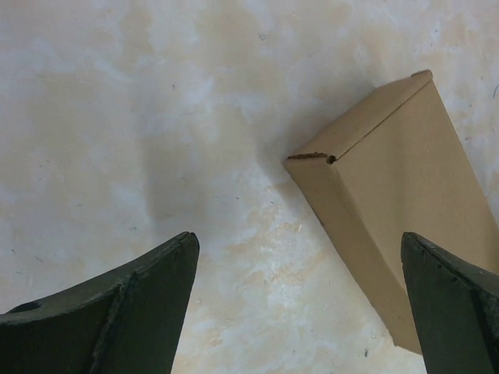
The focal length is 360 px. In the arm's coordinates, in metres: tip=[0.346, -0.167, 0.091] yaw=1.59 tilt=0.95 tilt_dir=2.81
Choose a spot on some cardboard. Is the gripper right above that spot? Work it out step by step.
Cardboard: pixel (383, 175)
Where the gripper would land: (243, 227)
Offset right in the image ≈ 0.064 m
Offset up in the image ≈ 0.032 m
Image right, in the arm's axes = (cos(yaw), sin(yaw)) = (cos(1.59), sin(1.59)) = (-0.019, 1.000)
Image up, in the arm's axes = (-sin(yaw), cos(yaw)) = (-1.000, -0.019)
Move = offset right · image right + offset up · image up = 0.064 · (-0.019, 1.000) + 0.032 · (-1.000, -0.019) = (-0.033, 0.063) m
New position = tip + move = (0.346, -0.167) + (-0.033, 0.063) = (0.313, -0.104) m
Distance to move = √((-0.033)² + 0.063²) = 0.071 m
Lined up (within 0.02 m)? 0.071 ≥ 0.02, so no
